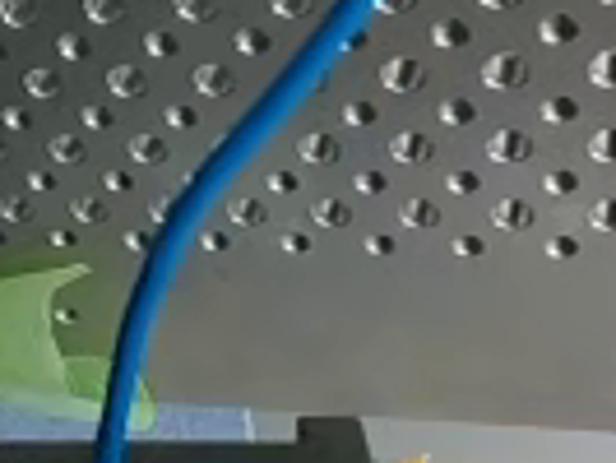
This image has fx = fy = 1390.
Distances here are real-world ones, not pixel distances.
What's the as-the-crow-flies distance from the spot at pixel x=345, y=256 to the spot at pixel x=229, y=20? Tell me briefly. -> ~7.2 centimetres
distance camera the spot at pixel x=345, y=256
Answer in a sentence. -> I'd say 33.9 centimetres.
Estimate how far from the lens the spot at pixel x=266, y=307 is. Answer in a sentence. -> That's 35.8 centimetres.
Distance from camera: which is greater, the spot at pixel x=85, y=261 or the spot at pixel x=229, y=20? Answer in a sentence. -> The spot at pixel x=85, y=261 lies farther out.
